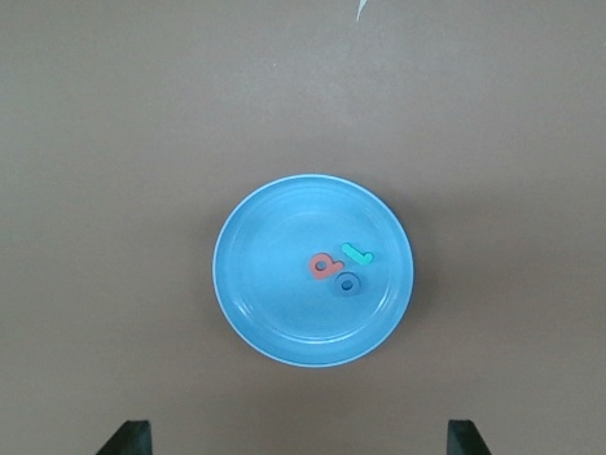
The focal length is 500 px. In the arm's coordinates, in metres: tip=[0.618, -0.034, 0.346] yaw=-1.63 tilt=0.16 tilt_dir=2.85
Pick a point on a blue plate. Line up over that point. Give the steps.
Blue plate: pixel (312, 256)
Going straight down, the gripper lands at: (335, 219)
Offset right in the picture ≈ -0.024 m
Offset up in the picture ≈ -0.036 m
Picture right, in the arm's axes = (cos(yaw), sin(yaw)) = (cos(-1.63), sin(-1.63)) = (-0.059, -0.998)
Picture up, in the arm's axes = (-sin(yaw), cos(yaw)) = (0.998, -0.059)
Move = offset right * picture right + offset up * picture up = -0.024 * (-0.059, -0.998) + (-0.036) * (0.998, -0.059) = (-0.035, 0.026) m
Target = tip + move = (0.618, -0.034) + (-0.035, 0.026) = (0.583, -0.008) m
Distance to move = sqrt((-0.035)^2 + 0.026^2) = 0.044 m
Lined up to begin with (within 0.02 m)? 0.044 >= 0.02, so no
